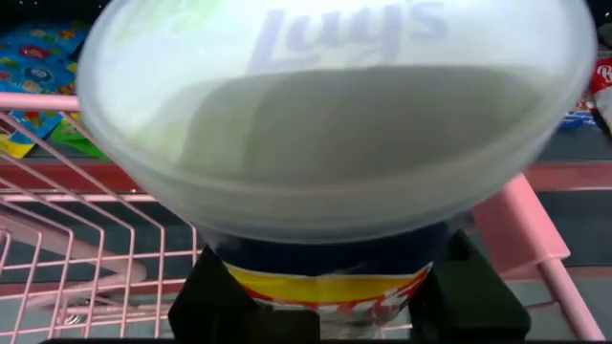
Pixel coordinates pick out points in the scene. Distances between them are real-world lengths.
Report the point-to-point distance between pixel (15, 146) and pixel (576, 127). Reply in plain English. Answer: Roughly 73 cm.
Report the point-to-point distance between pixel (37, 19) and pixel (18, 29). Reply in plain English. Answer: Roughly 3 cm.
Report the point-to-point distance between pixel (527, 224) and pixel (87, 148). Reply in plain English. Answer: Roughly 43 cm.
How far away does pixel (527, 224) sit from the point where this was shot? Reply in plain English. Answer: It's about 13 cm away.
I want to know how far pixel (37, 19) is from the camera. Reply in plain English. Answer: Depth: 48 cm.
